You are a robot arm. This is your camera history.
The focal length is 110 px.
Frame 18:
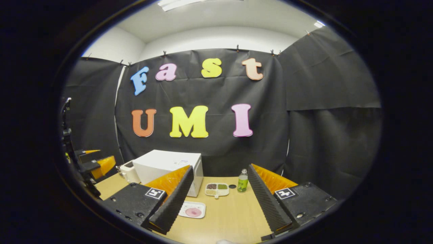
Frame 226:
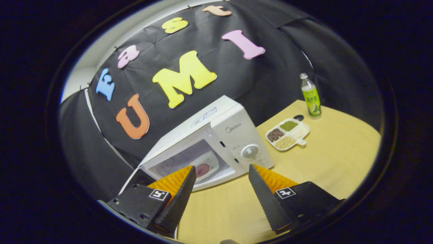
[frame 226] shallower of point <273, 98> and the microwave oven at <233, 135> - The microwave oven at <233, 135>.
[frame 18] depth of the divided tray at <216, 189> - 60.6 cm.
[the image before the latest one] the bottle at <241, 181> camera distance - 55.6 cm.
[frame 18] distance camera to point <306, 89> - 56.7 cm.
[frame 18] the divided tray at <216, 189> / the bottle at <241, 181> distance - 19.6 cm.
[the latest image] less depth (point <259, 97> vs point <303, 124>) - Point <303, 124>.
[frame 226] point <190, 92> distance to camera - 59.5 cm.
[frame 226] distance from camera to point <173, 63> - 53.2 cm.
